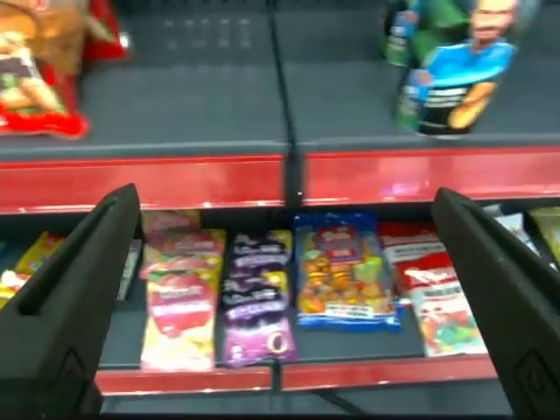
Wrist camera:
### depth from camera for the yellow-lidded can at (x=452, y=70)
26.1 cm

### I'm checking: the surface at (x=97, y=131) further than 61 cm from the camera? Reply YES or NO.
NO

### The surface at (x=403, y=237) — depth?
73.5 cm

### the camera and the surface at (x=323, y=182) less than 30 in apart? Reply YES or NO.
YES

